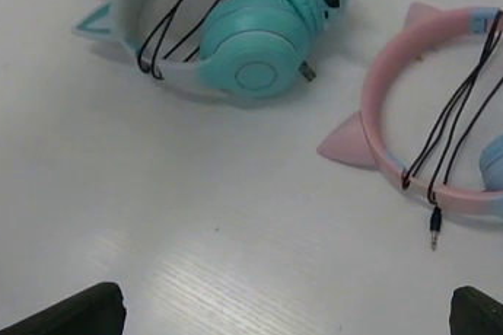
the ear cup seen at <255, 38> L/R = left
sideways move to the cat ear seen at <346, 147> (mm) = right by 36
viewer distance to the cat ear seen at <346, 147> (mm) = 459
end effector to the ear cup seen at <255, 38> axial (mm) = 299
